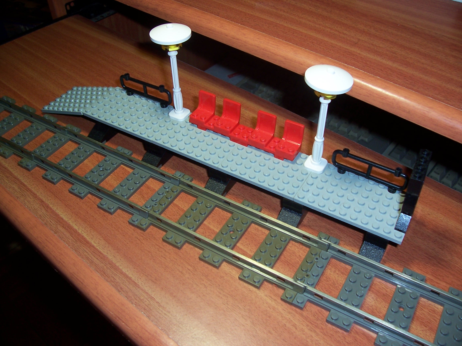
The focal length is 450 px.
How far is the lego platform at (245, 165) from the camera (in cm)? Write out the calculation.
Opposite edges: (63, 93), (398, 219)
Actual size: about 30.2 cm
Size in the image = sqrt((398 - 63)^2 + (219 - 93)^2) = 358 px
Distance = focal length * actual size / size in the image = 450 * 30.2 / 358 = 38.0 cm
